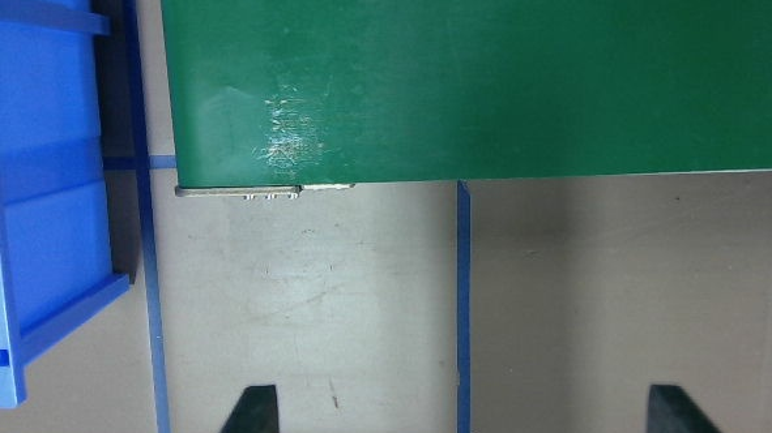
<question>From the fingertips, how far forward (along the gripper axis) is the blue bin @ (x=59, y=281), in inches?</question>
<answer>~8.9 in</answer>
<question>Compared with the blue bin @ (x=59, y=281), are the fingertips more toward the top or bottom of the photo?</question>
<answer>bottom</answer>
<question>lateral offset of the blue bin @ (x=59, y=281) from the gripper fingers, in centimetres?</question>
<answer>24.7 cm left</answer>
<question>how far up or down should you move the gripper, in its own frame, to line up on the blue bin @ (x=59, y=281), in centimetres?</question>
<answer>3.4 cm down</answer>
